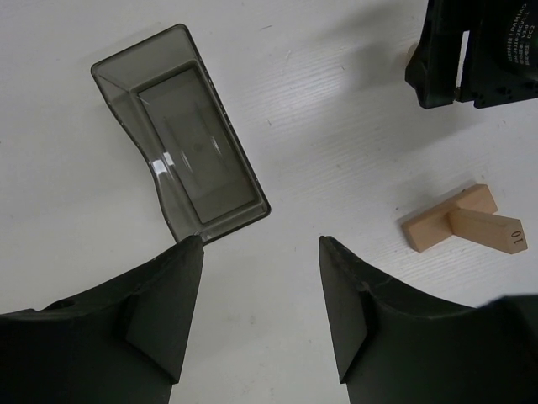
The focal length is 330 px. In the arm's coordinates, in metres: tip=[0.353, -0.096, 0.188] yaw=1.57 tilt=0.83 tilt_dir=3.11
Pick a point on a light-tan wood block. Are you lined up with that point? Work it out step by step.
Light-tan wood block: pixel (501, 233)
Spot straight below the gripper: (259, 212)
Gap right in the picture ≈ 0.186 m
Gap up in the picture ≈ -0.012 m
Picture right, in the arm's axes = (cos(yaw), sin(yaw)) = (cos(1.57), sin(1.57)) = (0.001, 1.000)
Picture up, in the arm's axes = (-sin(yaw), cos(yaw)) = (-1.000, 0.001)
Move = gap right × picture right + gap up × picture up = 0.186 × (0.001, 1.000) + (-0.012) × (-1.000, 0.001) = (0.012, 0.186) m
New position = tip + move = (0.353, -0.096) + (0.012, 0.186) = (0.365, 0.090) m
Distance to move = √(0.012² + 0.186²) = 0.186 m
Lined up (within 0.02 m)? 0.186 ≥ 0.02, so no
